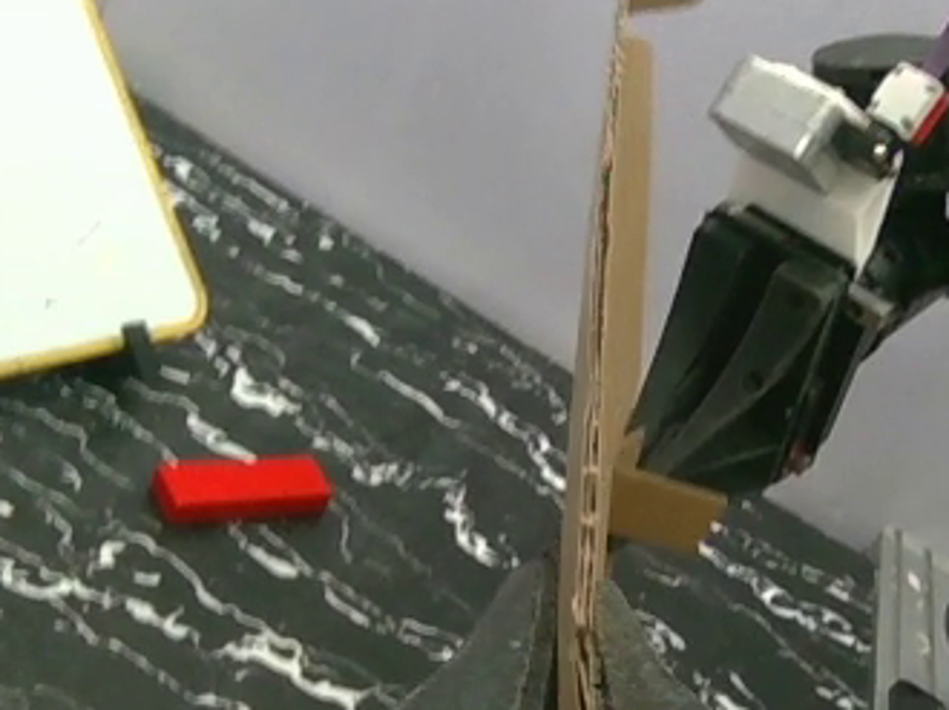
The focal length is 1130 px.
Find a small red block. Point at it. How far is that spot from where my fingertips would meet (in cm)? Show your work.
Where the fingertips would meet: pixel (566, 605), depth ~ 14.9 cm
Small red block: pixel (214, 490), depth ~ 54.4 cm
Ahead = object depth - fingertip depth = 54.4 - 14.9 = 39.5 cm
Right of the fingertips ~ -17.5 cm
Down from the fingertips ~ -0.5 cm
Distance = sqrt(ahead**2 + right**2 + down**2) = sqrt(39.5**2 + (-17.5)**2 + (-0.5)**2) = 43.2 cm
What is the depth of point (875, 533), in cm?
90.4
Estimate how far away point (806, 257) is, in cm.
40.2
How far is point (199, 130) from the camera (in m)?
0.843
